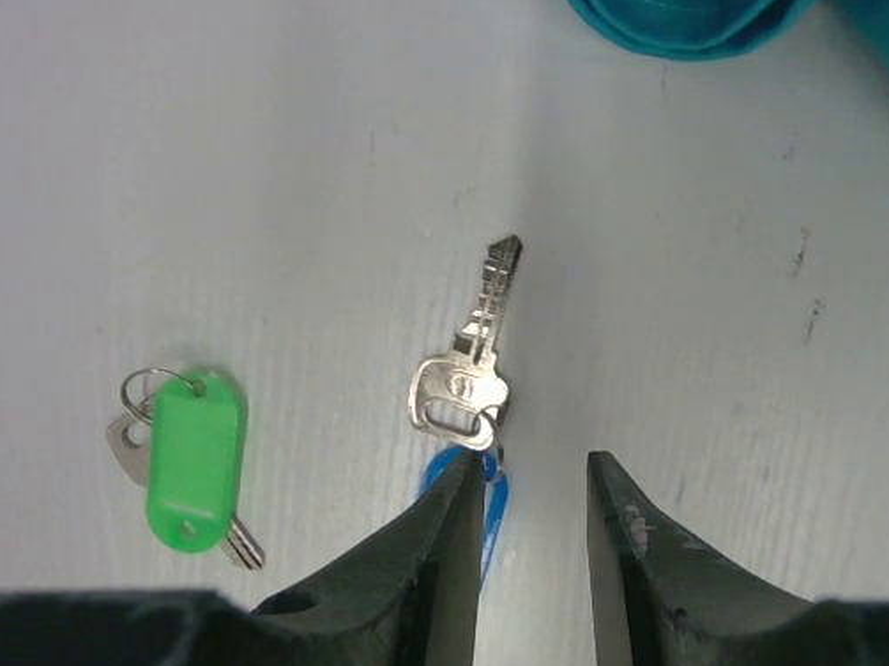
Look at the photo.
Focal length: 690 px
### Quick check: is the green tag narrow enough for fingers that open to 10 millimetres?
No.

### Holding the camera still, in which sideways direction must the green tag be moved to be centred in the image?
right

